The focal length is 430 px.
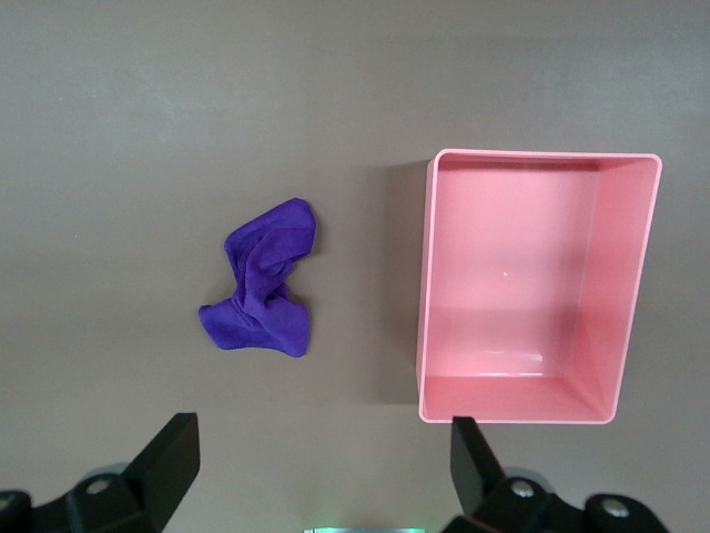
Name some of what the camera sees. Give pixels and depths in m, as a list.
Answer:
- empty pink bin (516, 416): 0.527 m

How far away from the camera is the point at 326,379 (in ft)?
2.03

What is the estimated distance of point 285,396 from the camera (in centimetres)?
62.4

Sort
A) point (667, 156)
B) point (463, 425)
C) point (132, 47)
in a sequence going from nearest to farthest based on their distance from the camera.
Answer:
1. point (463, 425)
2. point (132, 47)
3. point (667, 156)

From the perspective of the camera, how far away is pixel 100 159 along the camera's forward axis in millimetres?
540

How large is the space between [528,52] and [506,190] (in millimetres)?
165

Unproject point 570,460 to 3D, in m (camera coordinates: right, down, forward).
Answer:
(0.327, 0.295, 0.653)

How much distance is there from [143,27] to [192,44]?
6.0cm

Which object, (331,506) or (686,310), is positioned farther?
(331,506)

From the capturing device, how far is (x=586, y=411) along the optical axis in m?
0.54

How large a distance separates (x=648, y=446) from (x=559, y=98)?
53.5cm

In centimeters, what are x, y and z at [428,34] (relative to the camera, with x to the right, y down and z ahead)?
(8.5, -27.8, 50.9)

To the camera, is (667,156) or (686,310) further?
(686,310)

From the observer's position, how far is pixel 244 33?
1.662 ft

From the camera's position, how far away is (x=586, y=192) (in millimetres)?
556

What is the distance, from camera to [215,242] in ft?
1.87

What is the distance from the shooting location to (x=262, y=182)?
0.55 m

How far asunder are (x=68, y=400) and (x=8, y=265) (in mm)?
208
